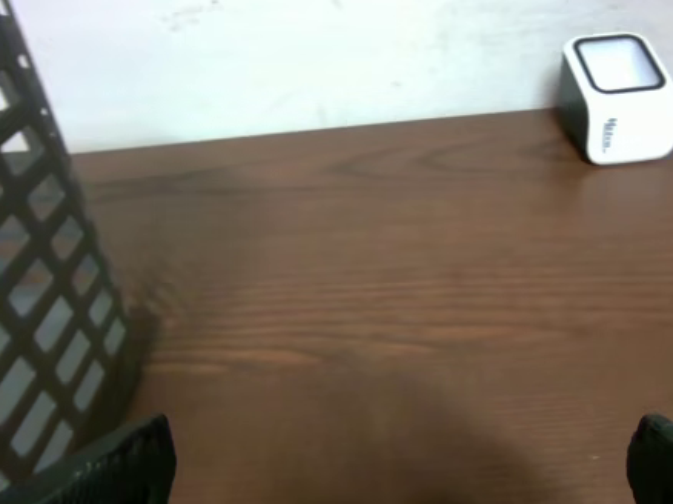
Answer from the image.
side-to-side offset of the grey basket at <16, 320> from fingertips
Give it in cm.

left: 15.6 cm

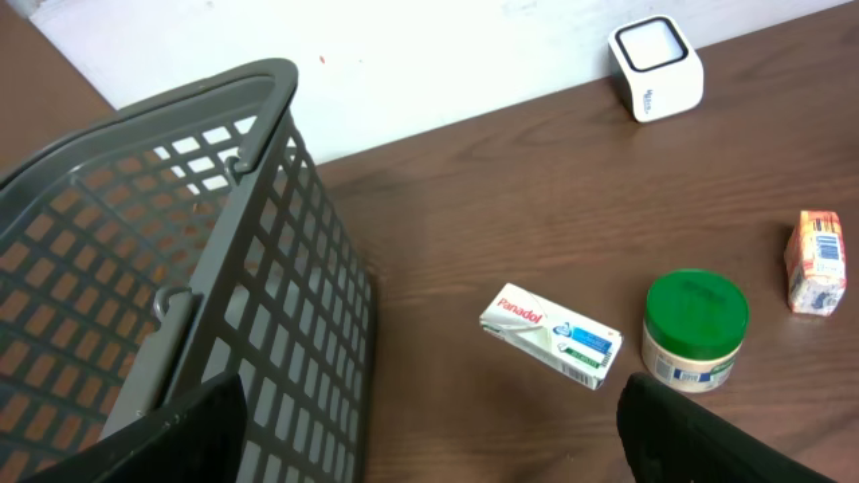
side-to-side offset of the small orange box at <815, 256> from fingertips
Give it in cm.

right: 30.3 cm

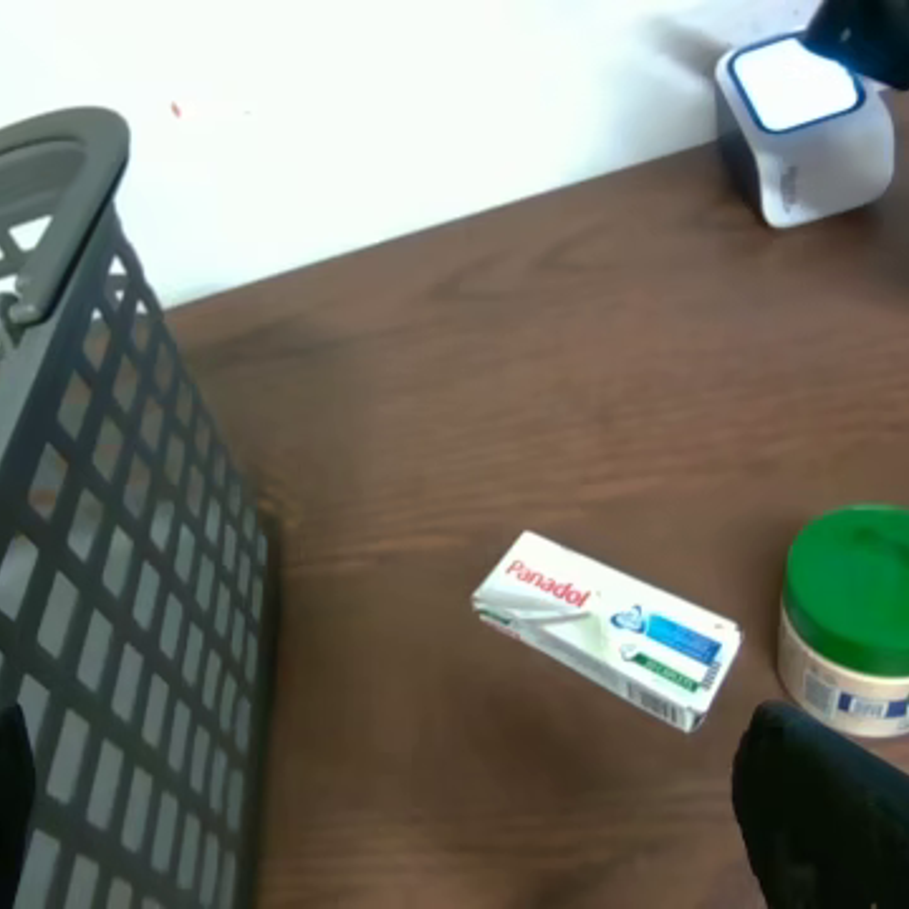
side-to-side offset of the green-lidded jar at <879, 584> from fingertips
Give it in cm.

right: 18.8 cm

